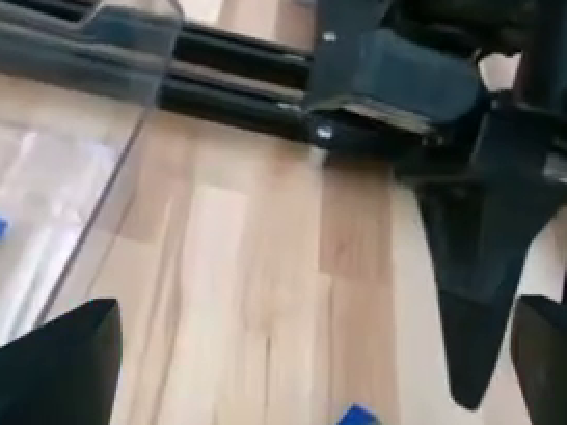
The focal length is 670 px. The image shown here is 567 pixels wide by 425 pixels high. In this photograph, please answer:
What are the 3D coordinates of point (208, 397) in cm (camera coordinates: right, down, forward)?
(-3.4, 8.2, 29.8)

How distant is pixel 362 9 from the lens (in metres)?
0.480

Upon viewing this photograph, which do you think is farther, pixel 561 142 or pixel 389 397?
pixel 389 397

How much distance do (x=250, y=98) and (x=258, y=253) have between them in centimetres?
11.0

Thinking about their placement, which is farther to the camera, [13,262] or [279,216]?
[279,216]

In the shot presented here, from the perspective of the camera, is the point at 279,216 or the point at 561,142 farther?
the point at 279,216

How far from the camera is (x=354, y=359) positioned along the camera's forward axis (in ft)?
1.084

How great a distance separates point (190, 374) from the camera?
30.4 cm

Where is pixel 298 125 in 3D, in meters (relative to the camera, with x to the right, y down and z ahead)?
(0.009, -0.054, 0.419)

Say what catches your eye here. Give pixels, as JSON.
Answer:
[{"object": "clear tray", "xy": [40, 11]}]

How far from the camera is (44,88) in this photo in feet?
1.300

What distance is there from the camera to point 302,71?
1.433 feet

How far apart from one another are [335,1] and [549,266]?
237 millimetres

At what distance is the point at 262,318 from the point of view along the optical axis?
13.12 inches

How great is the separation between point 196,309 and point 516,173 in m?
0.183

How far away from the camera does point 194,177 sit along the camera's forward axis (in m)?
0.384

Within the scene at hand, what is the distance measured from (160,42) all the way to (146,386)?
22.7cm

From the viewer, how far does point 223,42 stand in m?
0.438
